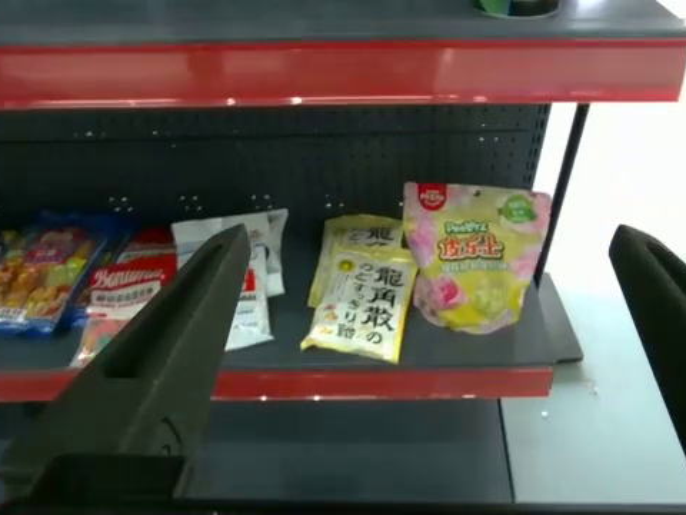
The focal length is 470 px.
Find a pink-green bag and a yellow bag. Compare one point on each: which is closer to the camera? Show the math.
Pink-green bag: at (476, 256), depth ≈ 57.4 cm
Yellow bag: at (362, 286), depth ≈ 67.0 cm
Compare the depths: 57.4 < 67.0
Closer: pink-green bag
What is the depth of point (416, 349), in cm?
62.2
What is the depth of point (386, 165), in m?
0.738
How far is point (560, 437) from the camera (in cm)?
102.6
